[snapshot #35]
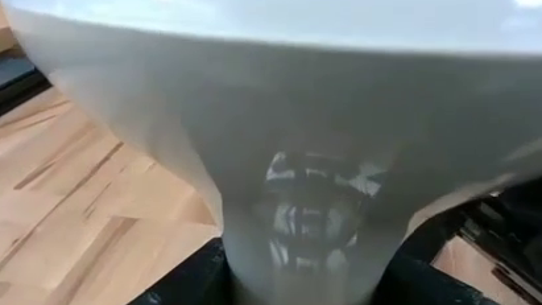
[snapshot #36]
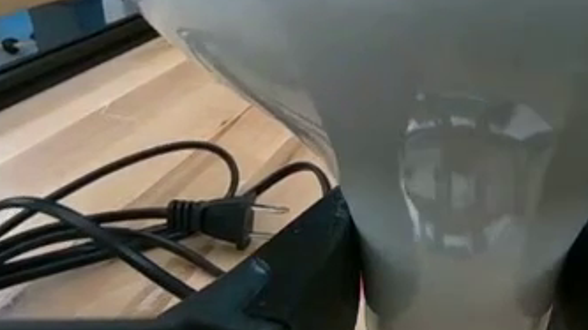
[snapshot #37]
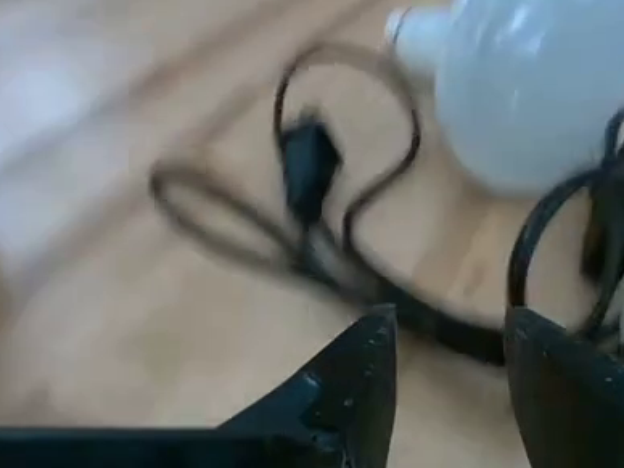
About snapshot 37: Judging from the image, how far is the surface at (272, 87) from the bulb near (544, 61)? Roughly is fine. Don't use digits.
fourteen centimetres
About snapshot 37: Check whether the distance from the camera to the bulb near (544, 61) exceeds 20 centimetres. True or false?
false
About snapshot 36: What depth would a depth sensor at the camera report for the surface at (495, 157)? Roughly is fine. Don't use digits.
six centimetres
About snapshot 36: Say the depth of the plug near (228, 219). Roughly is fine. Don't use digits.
twenty-six centimetres
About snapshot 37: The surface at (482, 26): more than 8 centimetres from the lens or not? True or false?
true
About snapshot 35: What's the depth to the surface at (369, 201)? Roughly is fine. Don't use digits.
six centimetres
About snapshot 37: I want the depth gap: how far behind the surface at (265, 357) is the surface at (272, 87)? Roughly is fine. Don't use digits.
ten centimetres
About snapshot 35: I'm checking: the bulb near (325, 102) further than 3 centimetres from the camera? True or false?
true
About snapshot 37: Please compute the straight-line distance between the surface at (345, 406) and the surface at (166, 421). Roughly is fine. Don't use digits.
ten centimetres
